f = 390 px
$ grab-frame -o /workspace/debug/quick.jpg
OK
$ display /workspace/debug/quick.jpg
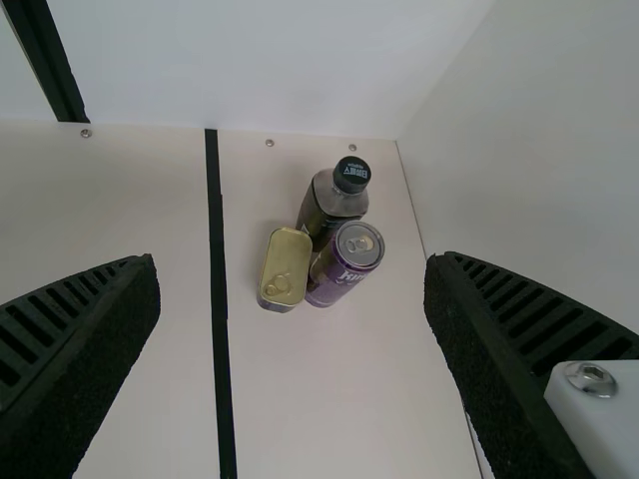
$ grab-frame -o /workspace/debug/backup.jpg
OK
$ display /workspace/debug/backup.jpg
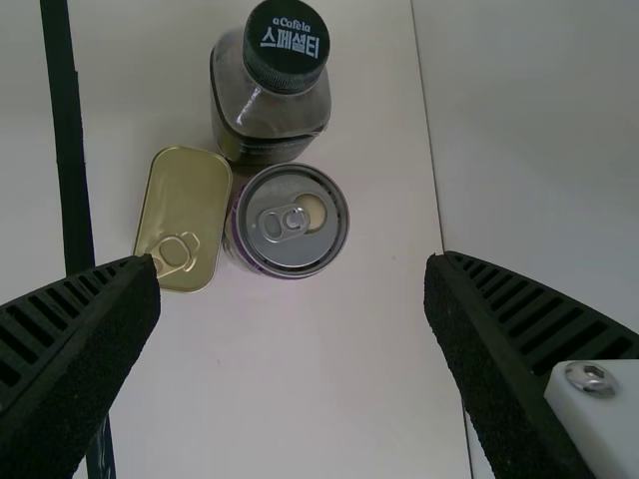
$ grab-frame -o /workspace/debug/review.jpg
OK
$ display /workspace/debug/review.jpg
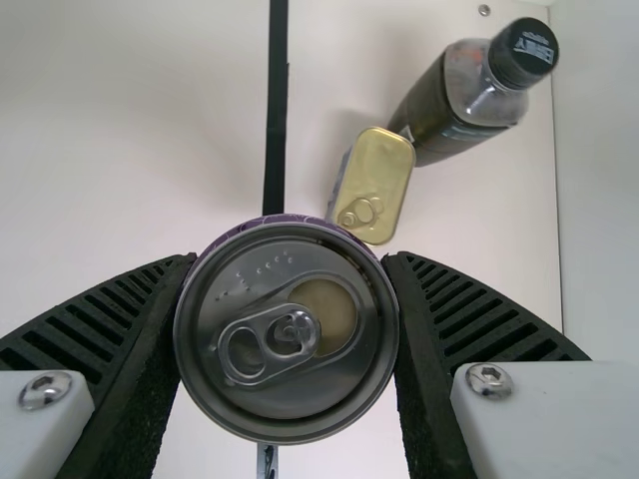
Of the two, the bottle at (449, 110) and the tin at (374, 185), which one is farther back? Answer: The tin is more distant.
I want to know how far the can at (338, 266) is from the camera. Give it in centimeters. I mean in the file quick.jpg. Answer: 40.6 centimeters or so.
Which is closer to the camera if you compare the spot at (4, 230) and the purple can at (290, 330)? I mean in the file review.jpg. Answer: The nearer one is the purple can at (290, 330).
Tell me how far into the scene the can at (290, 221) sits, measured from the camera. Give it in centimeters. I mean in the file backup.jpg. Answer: I'd estimate 18.5 centimeters.
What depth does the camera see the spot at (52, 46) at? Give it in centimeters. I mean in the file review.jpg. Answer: About 33.2 centimeters from the camera.
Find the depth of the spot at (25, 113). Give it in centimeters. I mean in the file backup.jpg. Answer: Its depth is about 29.1 centimeters.
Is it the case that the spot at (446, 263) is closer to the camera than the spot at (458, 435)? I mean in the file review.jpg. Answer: No.
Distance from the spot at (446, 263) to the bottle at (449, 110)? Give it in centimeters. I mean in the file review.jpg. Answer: They're about 16.6 centimeters apart.
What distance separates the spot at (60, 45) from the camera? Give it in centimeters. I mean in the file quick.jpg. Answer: The depth is 43.7 centimeters.
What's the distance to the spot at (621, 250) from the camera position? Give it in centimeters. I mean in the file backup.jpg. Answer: The spot at (621, 250) sits about 22.4 centimeters away.
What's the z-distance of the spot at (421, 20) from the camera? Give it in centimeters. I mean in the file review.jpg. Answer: 41.4 centimeters or so.
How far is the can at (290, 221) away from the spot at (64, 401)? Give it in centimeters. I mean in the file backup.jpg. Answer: Close to 12.5 centimeters.
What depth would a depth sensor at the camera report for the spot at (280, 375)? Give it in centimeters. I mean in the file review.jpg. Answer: Approximately 9.4 centimeters.
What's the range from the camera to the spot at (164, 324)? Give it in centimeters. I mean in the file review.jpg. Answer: About 8.8 centimeters from the camera.
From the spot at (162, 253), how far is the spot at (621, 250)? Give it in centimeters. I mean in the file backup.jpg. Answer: It's about 28.5 centimeters.
